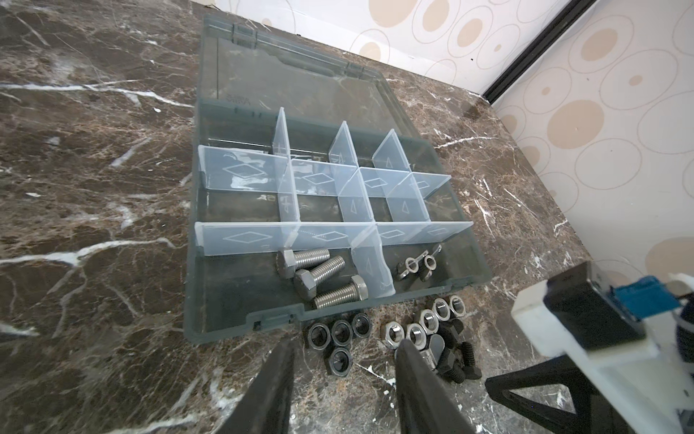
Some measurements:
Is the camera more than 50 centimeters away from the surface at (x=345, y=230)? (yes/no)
no
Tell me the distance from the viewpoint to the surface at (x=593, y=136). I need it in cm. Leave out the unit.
55.6
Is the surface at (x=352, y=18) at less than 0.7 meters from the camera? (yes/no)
yes
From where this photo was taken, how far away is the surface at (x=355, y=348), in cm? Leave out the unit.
22.7
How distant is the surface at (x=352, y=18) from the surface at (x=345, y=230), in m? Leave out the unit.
0.460
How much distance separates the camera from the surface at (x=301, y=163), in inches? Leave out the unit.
9.1
